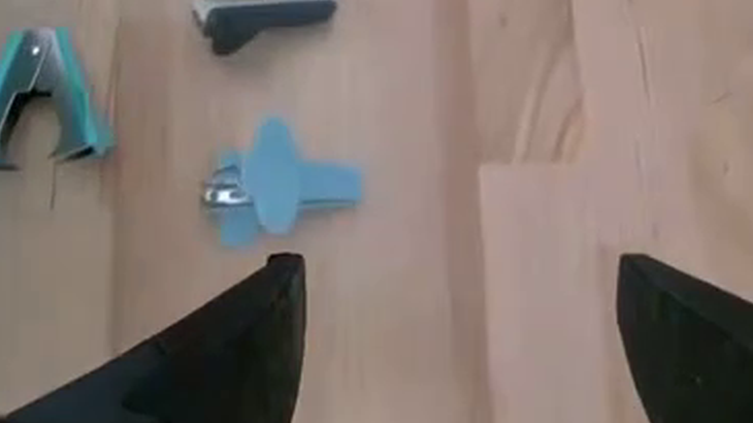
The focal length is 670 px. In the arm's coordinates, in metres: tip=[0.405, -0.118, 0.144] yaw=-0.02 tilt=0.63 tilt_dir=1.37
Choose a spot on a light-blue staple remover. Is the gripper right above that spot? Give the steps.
Light-blue staple remover: at (267, 186)
Spot straight below the gripper: (386, 327)
Offset right in the picture ≈ -0.042 m
Offset up in the picture ≈ 0.040 m
Picture right, in the arm's axes = (cos(yaw), sin(yaw)) = (cos(-0.02), sin(-0.02)) = (1.000, -0.020)
Picture up, in the arm's axes = (-sin(yaw), cos(yaw)) = (0.020, 1.000)
Move = offset right · picture right + offset up · picture up = -0.042 · (1.000, -0.020) + 0.040 · (0.020, 1.000) = (-0.041, 0.041) m
Goal = tip + move = (0.405, -0.118) + (-0.041, 0.041) = (0.364, -0.077) m
Length of the move = √((-0.041)² + 0.041²) = 0.058 m
Lined up (within 0.02 m)? 0.058 ≥ 0.02, so no
